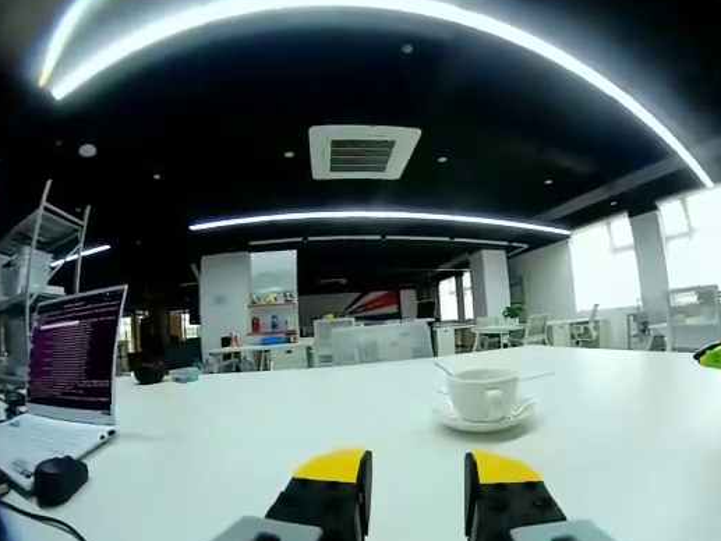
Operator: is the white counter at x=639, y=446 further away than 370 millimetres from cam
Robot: No
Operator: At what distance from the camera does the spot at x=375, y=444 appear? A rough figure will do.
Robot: 32 centimetres
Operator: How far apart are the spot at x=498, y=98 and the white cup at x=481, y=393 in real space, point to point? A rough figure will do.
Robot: 247 centimetres
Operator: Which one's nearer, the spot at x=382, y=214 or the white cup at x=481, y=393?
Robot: The white cup at x=481, y=393
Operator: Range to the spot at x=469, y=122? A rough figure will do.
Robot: 230 centimetres
